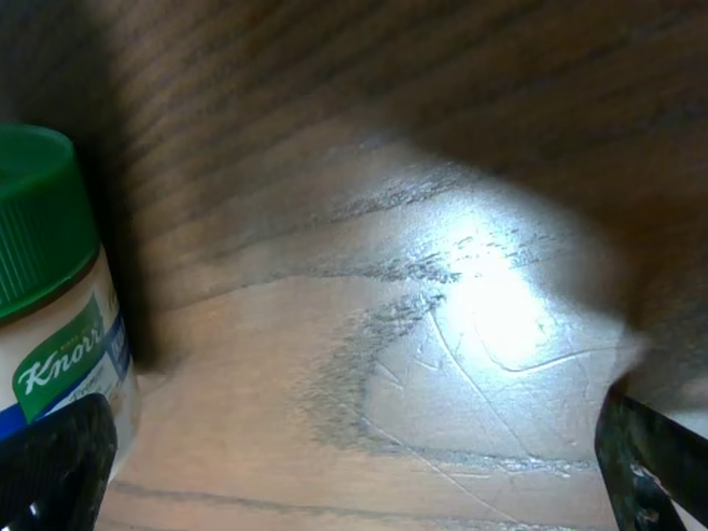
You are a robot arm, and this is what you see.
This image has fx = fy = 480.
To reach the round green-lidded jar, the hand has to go left.
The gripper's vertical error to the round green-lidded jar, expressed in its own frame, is 2 centimeters up.
